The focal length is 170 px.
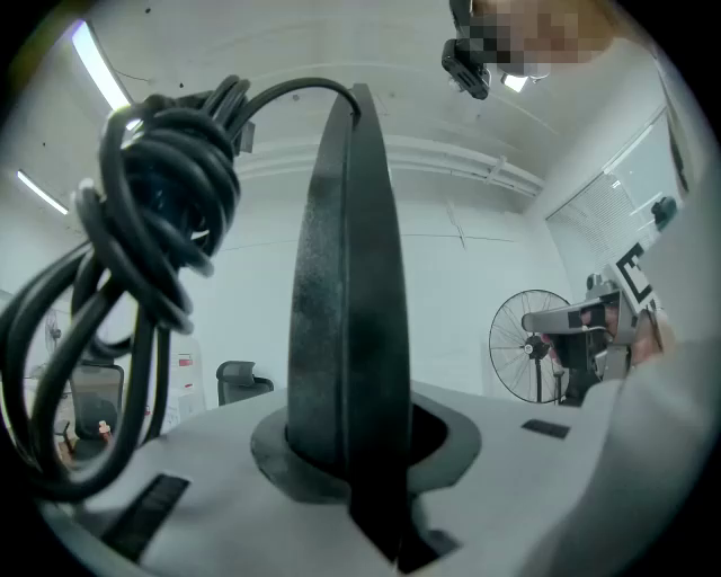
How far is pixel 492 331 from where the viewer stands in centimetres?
115.7

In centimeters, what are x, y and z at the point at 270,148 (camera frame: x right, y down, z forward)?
(-71.9, -113.1, 103.9)

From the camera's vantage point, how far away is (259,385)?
94.7cm

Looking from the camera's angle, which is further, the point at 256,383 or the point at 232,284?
the point at 232,284

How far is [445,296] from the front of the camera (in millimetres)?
1323

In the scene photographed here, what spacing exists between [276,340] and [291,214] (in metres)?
1.139

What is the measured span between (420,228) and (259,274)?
149.2 centimetres

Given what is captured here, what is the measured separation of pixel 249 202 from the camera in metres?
1.505

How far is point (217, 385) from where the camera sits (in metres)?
0.937

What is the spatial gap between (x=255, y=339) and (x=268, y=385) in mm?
369

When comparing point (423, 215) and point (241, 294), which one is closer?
point (241, 294)

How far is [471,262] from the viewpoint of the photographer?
1437 millimetres

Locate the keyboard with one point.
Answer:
(345, 303)

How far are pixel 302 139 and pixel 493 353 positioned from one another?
2281 mm

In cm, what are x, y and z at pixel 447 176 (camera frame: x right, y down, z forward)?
(111.6, -144.2, 180.4)

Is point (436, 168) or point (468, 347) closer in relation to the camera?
point (468, 347)

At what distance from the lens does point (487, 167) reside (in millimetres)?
1361

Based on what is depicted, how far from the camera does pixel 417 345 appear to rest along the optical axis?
120.1 centimetres
